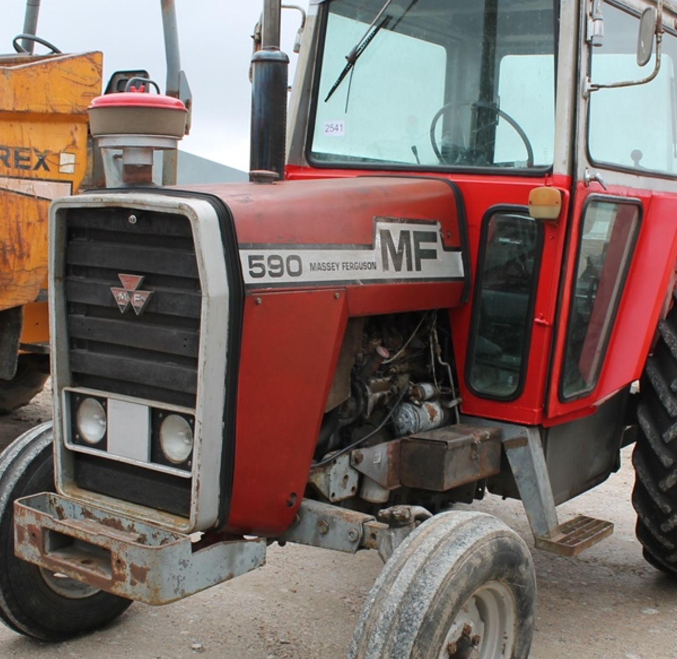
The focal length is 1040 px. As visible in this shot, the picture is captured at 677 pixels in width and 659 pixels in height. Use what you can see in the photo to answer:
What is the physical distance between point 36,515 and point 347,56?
6.55 ft

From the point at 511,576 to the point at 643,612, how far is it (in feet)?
4.65

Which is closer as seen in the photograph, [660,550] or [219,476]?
[219,476]

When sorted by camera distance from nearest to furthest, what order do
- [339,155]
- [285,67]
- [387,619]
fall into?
[387,619], [285,67], [339,155]

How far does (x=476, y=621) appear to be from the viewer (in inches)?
118

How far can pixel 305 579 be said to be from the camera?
437 cm

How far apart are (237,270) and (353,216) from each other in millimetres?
550

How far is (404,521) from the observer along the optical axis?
3.04 meters

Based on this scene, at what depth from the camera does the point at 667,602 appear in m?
4.23

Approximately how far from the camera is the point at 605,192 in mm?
3644

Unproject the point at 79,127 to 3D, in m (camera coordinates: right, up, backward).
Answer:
(-1.45, 1.13, -5.89)

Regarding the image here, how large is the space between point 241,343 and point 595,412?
6.06 feet

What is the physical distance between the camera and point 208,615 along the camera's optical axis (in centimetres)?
396

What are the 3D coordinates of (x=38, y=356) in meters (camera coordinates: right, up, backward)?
(-1.81, -0.16, -6.34)

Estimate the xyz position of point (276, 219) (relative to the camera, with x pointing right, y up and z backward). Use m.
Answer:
(-0.17, 0.31, -2.91)

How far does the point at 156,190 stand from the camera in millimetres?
2967

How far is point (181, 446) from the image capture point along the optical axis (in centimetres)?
291

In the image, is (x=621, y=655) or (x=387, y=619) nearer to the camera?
(x=387, y=619)

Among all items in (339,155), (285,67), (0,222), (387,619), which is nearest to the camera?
(387,619)

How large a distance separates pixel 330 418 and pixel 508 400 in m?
0.69

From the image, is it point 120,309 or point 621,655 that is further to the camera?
point 621,655

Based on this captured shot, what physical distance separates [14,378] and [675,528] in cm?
446

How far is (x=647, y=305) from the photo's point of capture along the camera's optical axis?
3.96 metres
